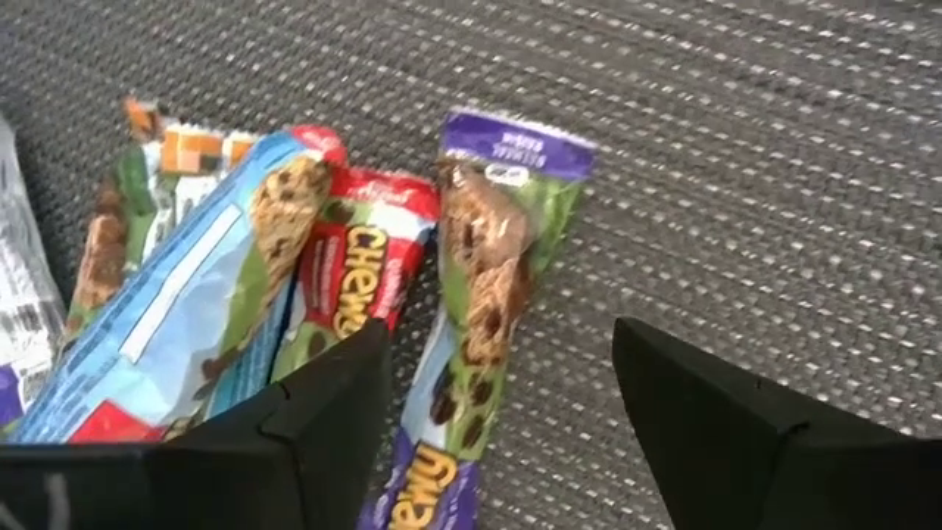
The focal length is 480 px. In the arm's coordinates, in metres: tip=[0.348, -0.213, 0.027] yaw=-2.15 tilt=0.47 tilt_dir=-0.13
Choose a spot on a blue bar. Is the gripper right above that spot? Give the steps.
Blue bar: at (193, 311)
Going straight down, the gripper lands at: (519, 339)
Gap right in the image ≈ -0.076 m
Gap up in the image ≈ 0.006 m
Image right, in the arm's axes = (cos(yaw), sin(yaw)) = (cos(-2.15), sin(-2.15)) = (-0.547, -0.837)
Image up, in the arm's axes = (-sin(yaw), cos(yaw)) = (0.837, -0.547)
Move = gap right × image right + gap up × image up = -0.076 × (-0.547, -0.837) + 0.006 × (0.837, -0.547) = (0.047, 0.060) m
Target = tip + move = (0.348, -0.213) + (0.047, 0.060) = (0.395, -0.153) m
Length of the move = √(0.047² + 0.060²) = 0.076 m
Lined up (within 0.02 m)? 0.076 ≥ 0.02, so no
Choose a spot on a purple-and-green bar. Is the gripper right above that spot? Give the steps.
Purple-and-green bar: at (479, 315)
Going straight down, the gripper lands at: (519, 339)
Gap right in the image ≈ -0.010 m
Gap up in the image ≈ 0.006 m
Image right, in the arm's axes = (cos(yaw), sin(yaw)) = (cos(-2.15), sin(-2.15)) = (-0.547, -0.837)
Image up, in the arm's axes = (-sin(yaw), cos(yaw)) = (0.837, -0.547)
Move = gap right × image right + gap up × image up = -0.010 × (-0.547, -0.837) + 0.006 × (0.837, -0.547) = (0.010, 0.005) m
Target = tip + move = (0.348, -0.213) + (0.010, 0.005) = (0.358, -0.208) m
Length of the move = √(0.010² + 0.005²) = 0.011 m
Lined up (within 0.02 m)? 0.011 < 0.02, so yes
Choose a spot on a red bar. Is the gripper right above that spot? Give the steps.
Red bar: at (355, 273)
Going straight down, the gripper lands at: (519, 339)
Gap right in the image ≈ -0.044 m
Gap up in the image ≈ 0.016 m
Image right, in the arm's axes = (cos(yaw), sin(yaw)) = (cos(-2.15), sin(-2.15)) = (-0.547, -0.837)
Image up, in the arm's axes = (-sin(yaw), cos(yaw)) = (0.837, -0.547)
Move = gap right × image right + gap up × image up = -0.044 × (-0.547, -0.837) + 0.016 × (0.837, -0.547) = (0.037, 0.028) m
Target = tip + move = (0.348, -0.213) + (0.037, 0.028) = (0.385, -0.185) m
Length of the move = √(0.037² + 0.028²) = 0.046 m
Lined up (within 0.02 m)? 0.046 ≥ 0.02, so no
